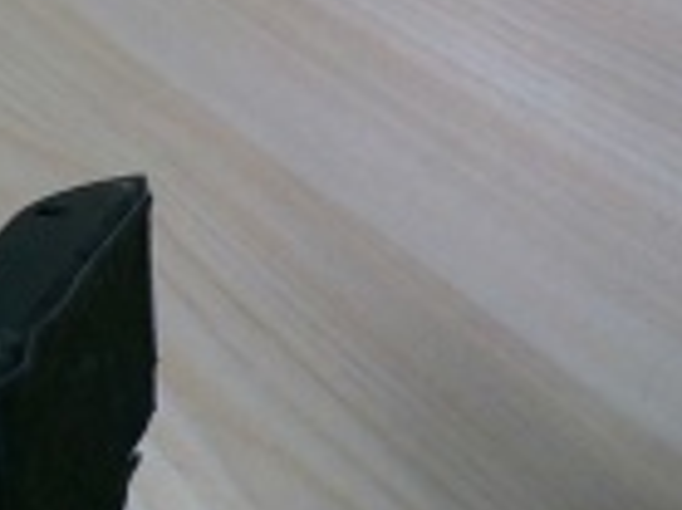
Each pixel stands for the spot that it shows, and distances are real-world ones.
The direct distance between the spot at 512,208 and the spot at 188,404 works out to 5.8 cm.
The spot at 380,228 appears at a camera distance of 17.1 cm.
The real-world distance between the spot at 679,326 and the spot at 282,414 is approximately 5.9 cm.
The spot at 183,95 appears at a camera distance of 19.7 cm.
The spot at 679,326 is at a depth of 14.8 cm.
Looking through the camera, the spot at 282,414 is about 16.2 cm away.
